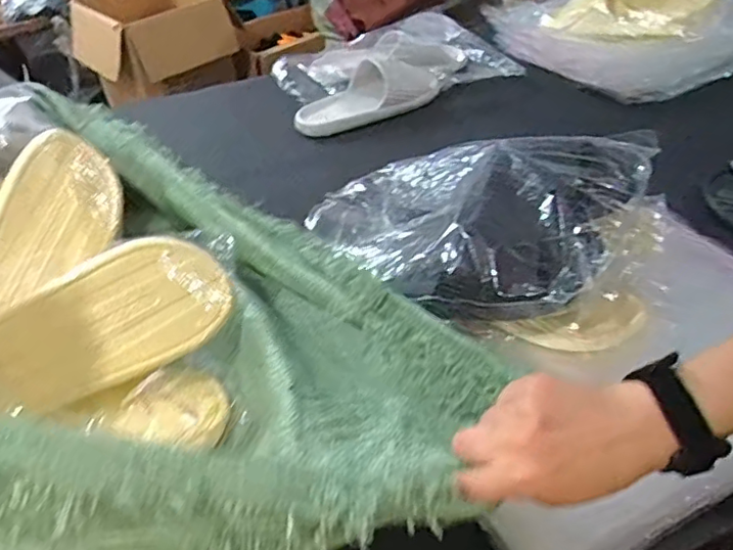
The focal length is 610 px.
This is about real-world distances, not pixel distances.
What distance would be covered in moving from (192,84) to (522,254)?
2.14 metres

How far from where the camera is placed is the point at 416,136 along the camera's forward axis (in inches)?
39.36

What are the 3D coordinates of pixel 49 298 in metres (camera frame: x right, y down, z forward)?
(-0.258, 0.018, 0.485)

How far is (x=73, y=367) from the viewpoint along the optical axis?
49.1 centimetres

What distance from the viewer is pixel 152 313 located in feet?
1.73

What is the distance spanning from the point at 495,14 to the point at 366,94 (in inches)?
15.63

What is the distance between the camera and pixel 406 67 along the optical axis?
103.7cm

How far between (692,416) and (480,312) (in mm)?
210

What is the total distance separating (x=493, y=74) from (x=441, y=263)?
0.62 metres

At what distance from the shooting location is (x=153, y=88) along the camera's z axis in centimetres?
227.0

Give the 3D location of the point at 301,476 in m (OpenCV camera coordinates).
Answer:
(-0.034, 0.103, 0.315)

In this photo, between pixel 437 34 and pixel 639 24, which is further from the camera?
pixel 437 34

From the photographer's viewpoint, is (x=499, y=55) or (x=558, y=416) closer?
(x=558, y=416)

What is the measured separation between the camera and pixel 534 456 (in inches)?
13.66

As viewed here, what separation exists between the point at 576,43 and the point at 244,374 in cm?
85.5

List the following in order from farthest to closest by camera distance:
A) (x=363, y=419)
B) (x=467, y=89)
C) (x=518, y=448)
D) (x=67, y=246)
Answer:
(x=467, y=89), (x=67, y=246), (x=363, y=419), (x=518, y=448)

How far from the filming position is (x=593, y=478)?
35.1cm

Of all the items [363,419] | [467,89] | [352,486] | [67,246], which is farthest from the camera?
[467,89]

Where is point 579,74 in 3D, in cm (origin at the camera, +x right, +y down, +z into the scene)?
(35.2, -33.5, 102.2)

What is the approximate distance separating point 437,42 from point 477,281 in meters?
0.74

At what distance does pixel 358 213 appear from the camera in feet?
2.48

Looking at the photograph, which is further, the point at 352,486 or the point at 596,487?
the point at 596,487

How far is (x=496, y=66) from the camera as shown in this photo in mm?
1088
